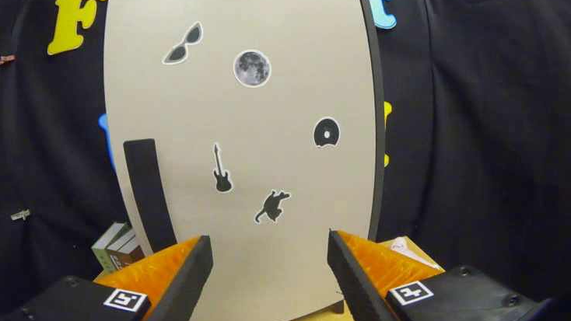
Q: What's the distance to the surface at 424,286 from the camera position (centimetres)? Format: JSON
A: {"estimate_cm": 7.8}
Q: At what distance from the camera does the surface at 415,179 appear (centimetres)? Format: JSON
A: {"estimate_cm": 128.2}
Q: Not the pixel distance, the real one: how far is the surface at 124,294 from the surface at 420,58 (centimetres)? Format: JSON
A: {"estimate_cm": 145.5}
Q: the surface at 426,119 further than 200 cm from cam
Format: JSON
A: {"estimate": false}
Q: Looking at this photo, what's the depth of the surface at 461,164 (centimetres)? Format: JSON
A: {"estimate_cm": 107.2}
